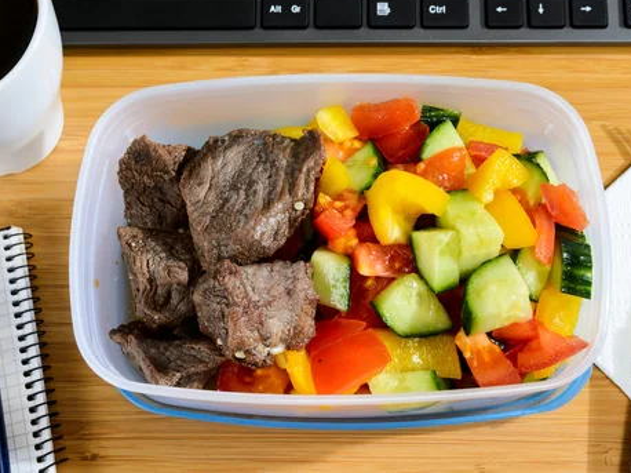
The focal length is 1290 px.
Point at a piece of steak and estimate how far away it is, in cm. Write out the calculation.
Location: (250, 193)
Edges: (194, 244), (317, 131)
Apparent size = sqrt((317 - 194)**2 + (244 - 131)**2) = 167 px
Actual size ~ 6.7 cm
Distance = focal length * actual size / apparent size = 1290 * 6.7 / 167 = 51.8 cm
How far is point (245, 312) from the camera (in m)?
0.499
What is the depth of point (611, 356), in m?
0.546
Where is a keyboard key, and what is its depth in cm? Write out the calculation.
Location: (157, 13)
Edges: (57, 13), (256, 10)
Apparent size = sqrt((256 - 57)**2 + (13 - 10)**2) = 199 px
Actual size ~ 8.9 cm
Distance = focal length * actual size / apparent size = 1290 * 8.9 / 199 = 57.7 cm
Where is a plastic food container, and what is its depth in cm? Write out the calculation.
Location: (298, 108)
Edges: (75, 236), (604, 215)
Apparent size = sqrt((604 - 75)**2 + (236 - 215)**2) = 529 px
Actual size ~ 22.4 cm
Distance = focal length * actual size / apparent size = 1290 * 22.4 / 529 = 54.6 cm
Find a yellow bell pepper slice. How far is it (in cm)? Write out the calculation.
Location: (401, 204)
Edges: (371, 222), (436, 185)
Apparent size = sqrt((436 - 371)**2 + (222 - 185)**2) = 75 px
Actual size ~ 3.0 cm
Distance = focal length * actual size / apparent size = 1290 * 3.0 / 75 = 51.6 cm
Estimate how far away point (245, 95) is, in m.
0.553
